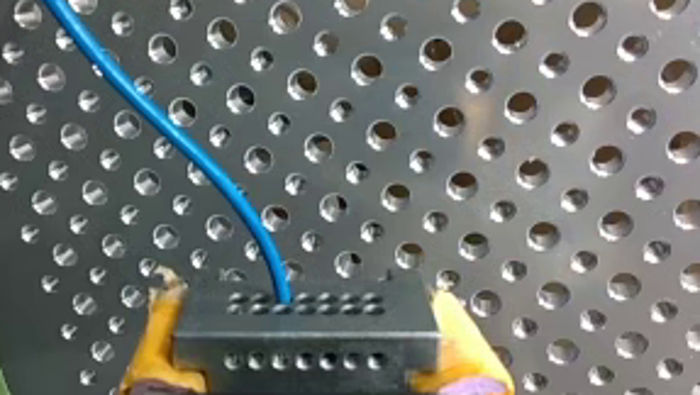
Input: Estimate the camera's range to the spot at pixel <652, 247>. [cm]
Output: 23
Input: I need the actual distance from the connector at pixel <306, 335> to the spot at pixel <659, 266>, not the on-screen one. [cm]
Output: 15
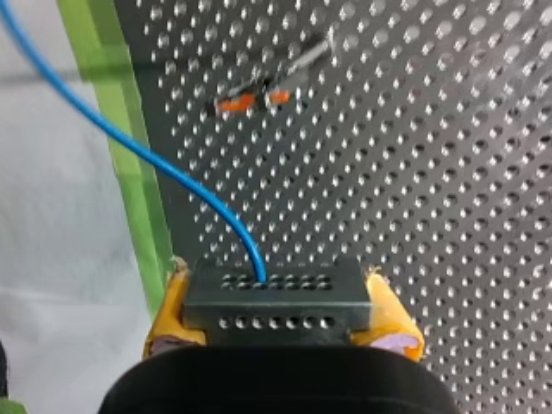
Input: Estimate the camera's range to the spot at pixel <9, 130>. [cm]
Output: 48
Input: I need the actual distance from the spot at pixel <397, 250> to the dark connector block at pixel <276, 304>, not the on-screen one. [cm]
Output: 32
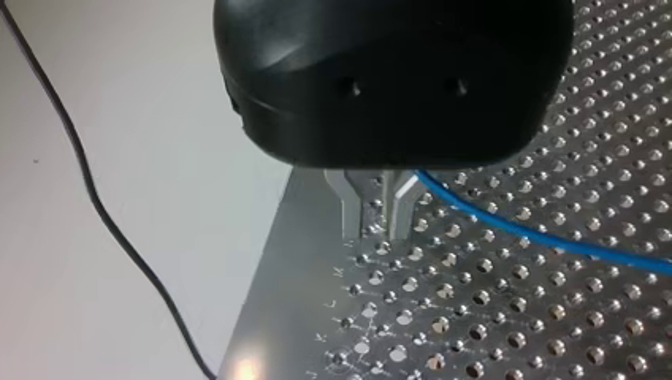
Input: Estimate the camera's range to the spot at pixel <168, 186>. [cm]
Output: 33
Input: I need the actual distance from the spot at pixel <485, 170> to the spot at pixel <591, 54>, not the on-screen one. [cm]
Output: 14
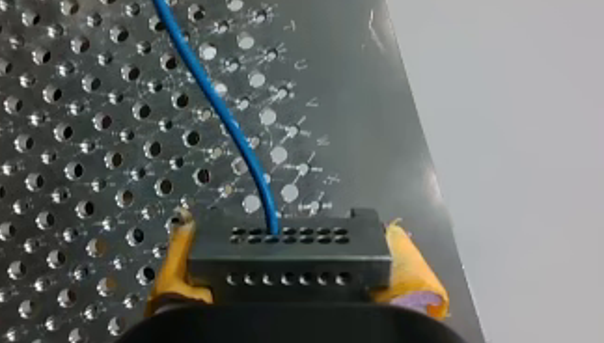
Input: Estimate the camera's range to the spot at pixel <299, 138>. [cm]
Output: 28
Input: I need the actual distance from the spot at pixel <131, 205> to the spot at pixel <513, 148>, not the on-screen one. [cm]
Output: 19
